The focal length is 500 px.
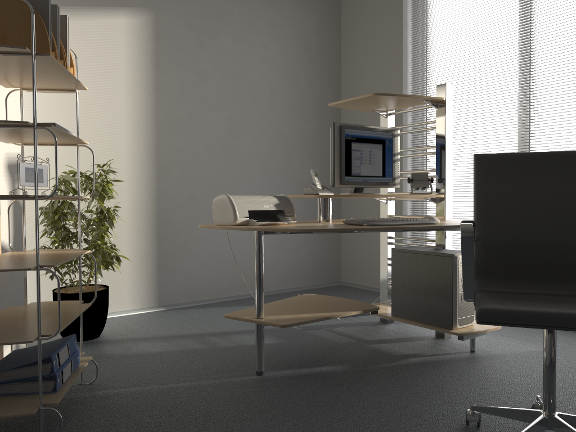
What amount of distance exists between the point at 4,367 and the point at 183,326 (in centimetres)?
157

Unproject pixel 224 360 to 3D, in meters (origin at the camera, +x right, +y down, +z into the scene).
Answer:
(-0.34, 0.78, 2.68)

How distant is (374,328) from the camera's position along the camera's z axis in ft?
11.0

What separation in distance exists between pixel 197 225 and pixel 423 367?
2244mm

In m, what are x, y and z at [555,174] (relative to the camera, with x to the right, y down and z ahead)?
(1.03, -0.16, 1.93)

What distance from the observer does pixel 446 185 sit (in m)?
3.05

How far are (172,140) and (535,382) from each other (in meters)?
2.99

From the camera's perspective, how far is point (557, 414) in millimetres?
1705

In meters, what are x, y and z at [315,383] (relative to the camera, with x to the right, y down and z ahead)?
(0.13, 0.79, 2.33)

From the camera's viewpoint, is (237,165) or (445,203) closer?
(445,203)

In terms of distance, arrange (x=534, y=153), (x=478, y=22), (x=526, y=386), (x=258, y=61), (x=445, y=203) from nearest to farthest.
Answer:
(x=534, y=153) < (x=526, y=386) < (x=445, y=203) < (x=478, y=22) < (x=258, y=61)

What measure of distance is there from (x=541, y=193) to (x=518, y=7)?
2.29 meters

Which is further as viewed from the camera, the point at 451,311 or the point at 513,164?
the point at 451,311

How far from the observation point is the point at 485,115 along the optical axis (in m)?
3.82

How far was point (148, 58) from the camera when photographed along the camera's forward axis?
3849 mm

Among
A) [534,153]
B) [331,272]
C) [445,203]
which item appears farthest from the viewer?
[331,272]

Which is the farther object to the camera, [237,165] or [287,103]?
[287,103]

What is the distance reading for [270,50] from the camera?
14.8 feet

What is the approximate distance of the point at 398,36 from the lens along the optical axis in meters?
4.42

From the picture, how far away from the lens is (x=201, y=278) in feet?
13.6

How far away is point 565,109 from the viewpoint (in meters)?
3.47

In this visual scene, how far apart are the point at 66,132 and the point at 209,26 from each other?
2539 mm

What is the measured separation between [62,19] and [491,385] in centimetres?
253
